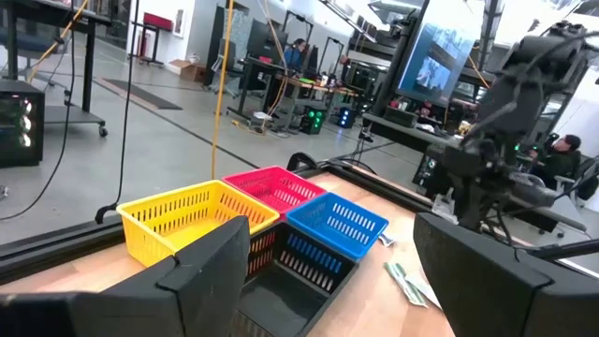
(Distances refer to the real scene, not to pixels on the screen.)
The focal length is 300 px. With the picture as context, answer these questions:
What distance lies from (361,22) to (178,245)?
4.543 m

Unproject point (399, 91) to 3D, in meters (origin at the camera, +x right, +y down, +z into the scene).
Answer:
(0.352, -0.292, 1.096)

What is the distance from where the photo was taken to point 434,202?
76.0cm

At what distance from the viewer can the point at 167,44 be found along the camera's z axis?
474.6 centimetres

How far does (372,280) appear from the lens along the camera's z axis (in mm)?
421

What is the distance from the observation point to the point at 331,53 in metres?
4.404

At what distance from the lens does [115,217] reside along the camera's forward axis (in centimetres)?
34.5

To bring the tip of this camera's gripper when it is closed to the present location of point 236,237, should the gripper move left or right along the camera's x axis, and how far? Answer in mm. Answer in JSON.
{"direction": "left", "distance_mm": 30}

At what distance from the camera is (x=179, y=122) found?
124.35 inches

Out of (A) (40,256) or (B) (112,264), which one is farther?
(B) (112,264)

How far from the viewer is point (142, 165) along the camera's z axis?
7.009ft

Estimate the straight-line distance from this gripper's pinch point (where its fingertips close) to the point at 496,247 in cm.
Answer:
5.2

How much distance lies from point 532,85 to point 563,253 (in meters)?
0.451

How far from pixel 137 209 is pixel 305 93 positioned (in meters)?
4.109

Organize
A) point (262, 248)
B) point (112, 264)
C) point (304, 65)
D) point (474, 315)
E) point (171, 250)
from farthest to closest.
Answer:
1. point (304, 65)
2. point (262, 248)
3. point (112, 264)
4. point (171, 250)
5. point (474, 315)

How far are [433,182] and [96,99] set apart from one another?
3470 mm

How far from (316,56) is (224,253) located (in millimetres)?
4376

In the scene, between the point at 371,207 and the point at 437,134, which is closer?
the point at 371,207

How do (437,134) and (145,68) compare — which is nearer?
(437,134)

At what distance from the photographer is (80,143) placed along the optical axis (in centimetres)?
218.9

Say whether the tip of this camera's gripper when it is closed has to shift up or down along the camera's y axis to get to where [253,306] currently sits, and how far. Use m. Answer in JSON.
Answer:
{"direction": "down", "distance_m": 0.121}

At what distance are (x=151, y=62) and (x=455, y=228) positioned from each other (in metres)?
5.756

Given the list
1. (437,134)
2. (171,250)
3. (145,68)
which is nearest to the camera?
(171,250)

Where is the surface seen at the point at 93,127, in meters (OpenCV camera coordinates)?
(-1.739, -0.367, 2.500)

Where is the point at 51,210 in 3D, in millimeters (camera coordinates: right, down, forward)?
(-1225, 187, 1463)

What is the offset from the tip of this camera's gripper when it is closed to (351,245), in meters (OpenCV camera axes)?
(0.068, 0.097, 0.368)

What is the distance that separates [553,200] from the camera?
0.384 m
